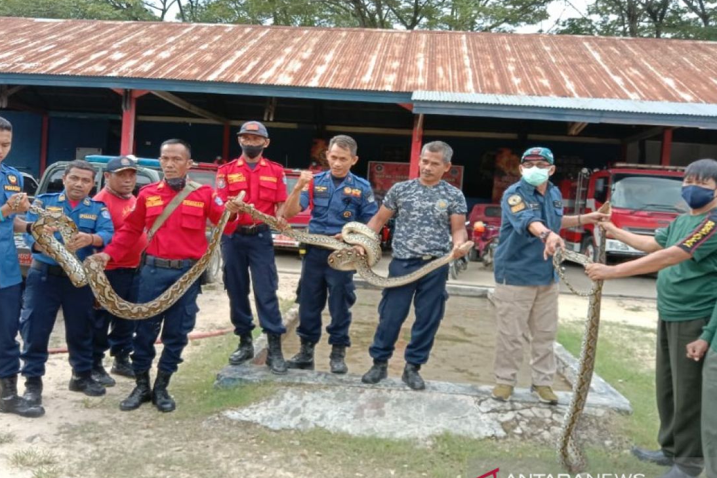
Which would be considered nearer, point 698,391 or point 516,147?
point 698,391

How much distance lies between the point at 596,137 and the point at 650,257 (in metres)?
14.7

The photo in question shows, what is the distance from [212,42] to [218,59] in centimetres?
219

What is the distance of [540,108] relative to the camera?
10.8 metres

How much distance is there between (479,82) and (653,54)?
6.73m

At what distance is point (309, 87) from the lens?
37.4ft

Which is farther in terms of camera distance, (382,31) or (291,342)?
(382,31)

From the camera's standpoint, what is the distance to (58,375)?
4.50m

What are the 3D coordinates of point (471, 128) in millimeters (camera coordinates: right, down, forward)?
(3522, -3429, 16403)

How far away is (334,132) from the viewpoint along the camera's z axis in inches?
654

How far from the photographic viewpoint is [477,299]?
29.6ft

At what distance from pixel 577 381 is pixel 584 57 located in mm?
14330

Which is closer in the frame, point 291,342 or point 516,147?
point 291,342

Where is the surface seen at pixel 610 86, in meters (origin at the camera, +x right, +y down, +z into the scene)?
(6.01, -3.65, 12.65)

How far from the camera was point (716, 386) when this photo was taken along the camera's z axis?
110 inches

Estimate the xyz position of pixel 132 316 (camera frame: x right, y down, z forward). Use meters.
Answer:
(-1.59, 0.54, 3.68)

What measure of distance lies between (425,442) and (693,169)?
238 cm

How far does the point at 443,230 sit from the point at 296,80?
863 centimetres

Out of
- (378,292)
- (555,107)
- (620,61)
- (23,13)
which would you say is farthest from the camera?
(23,13)

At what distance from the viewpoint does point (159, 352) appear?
5.22 metres

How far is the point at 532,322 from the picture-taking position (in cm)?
407

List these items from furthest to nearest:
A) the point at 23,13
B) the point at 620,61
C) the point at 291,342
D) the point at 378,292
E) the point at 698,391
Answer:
the point at 23,13
the point at 620,61
the point at 378,292
the point at 291,342
the point at 698,391

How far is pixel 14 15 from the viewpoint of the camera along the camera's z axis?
25773 mm
